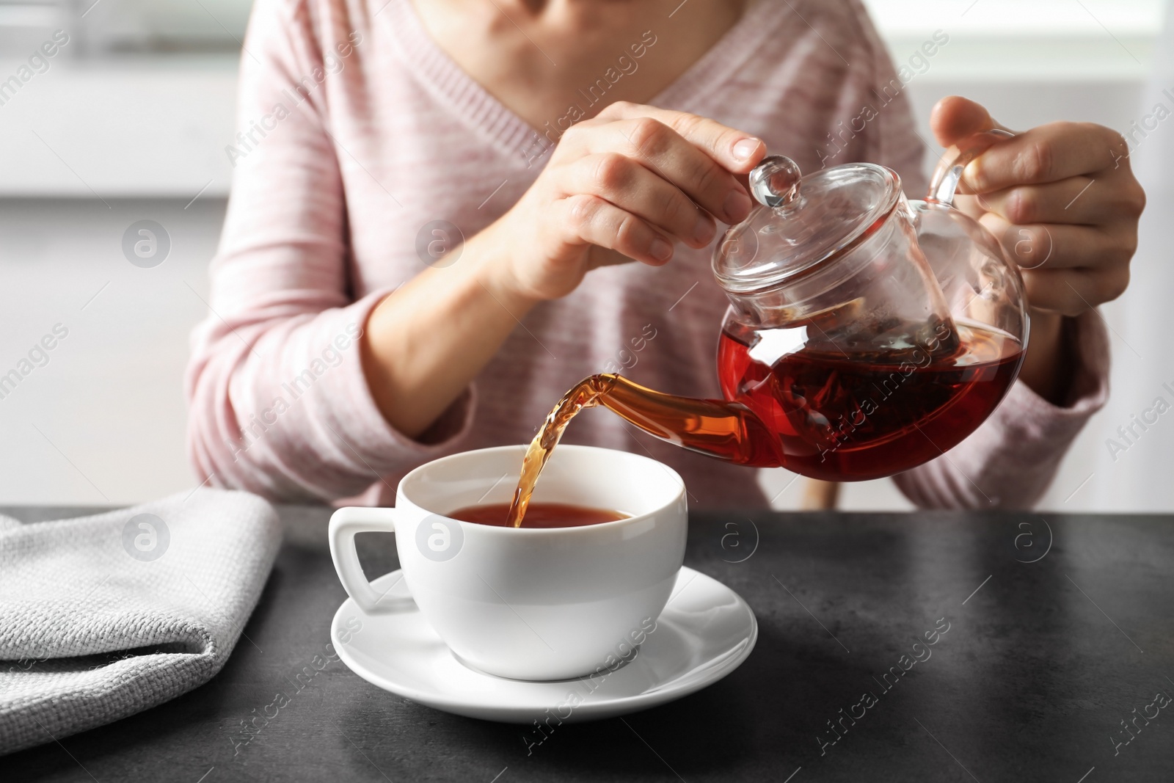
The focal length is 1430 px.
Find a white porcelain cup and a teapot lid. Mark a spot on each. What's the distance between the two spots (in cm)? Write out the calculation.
White porcelain cup: at (524, 565), depth ≈ 49.6 cm
Teapot lid: at (802, 221), depth ≈ 52.2 cm
Offset in the image plane ≈ 15.8 cm
Depth offset = 52.2 - 49.6 = 2.6 cm
Straight-line distance = √(offset in the image plane² + depth offset²) = √(15.8² + 2.6²) = 16.0 cm
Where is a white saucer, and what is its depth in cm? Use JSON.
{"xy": [629, 687], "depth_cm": 50.9}
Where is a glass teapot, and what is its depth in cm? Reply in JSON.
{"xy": [850, 325], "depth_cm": 52.1}
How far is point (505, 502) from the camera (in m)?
0.580
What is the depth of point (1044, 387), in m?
0.754
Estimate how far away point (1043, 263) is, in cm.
62.9
